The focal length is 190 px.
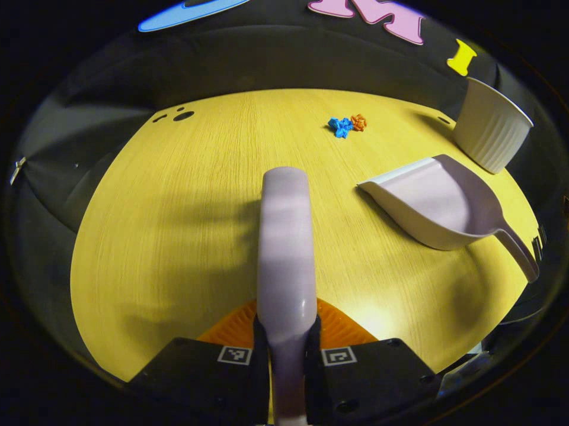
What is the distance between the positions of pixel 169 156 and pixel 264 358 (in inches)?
12.82

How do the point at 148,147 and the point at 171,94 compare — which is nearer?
the point at 148,147

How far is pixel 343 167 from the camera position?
0.799 ft

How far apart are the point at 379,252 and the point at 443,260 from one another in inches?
3.75

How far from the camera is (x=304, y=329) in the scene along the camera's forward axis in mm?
91

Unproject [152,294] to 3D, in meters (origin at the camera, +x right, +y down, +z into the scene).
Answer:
(-0.134, 0.092, 0.140)

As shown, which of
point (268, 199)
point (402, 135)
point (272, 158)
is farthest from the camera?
point (402, 135)

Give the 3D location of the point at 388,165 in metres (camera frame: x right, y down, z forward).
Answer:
(0.160, -0.083, 0.252)

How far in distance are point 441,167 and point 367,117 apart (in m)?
0.205

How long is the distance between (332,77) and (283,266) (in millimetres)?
588

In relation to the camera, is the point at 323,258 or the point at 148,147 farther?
the point at 148,147

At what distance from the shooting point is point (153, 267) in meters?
0.157

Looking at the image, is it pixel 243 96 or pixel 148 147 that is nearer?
pixel 148 147

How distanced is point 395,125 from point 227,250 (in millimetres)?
445

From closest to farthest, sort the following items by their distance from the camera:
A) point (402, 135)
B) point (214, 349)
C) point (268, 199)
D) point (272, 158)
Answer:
point (214, 349) < point (268, 199) < point (272, 158) < point (402, 135)

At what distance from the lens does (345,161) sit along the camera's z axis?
0.252 metres

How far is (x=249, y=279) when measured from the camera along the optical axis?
0.518 feet

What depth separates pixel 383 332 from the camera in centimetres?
12.5

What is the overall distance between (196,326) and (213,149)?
0.268 metres

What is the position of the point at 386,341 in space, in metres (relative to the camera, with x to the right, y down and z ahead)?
(0.050, 0.071, 0.062)

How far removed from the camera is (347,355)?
0.057 meters

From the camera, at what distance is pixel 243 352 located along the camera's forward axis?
0.061 meters

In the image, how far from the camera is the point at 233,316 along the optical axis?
103 mm
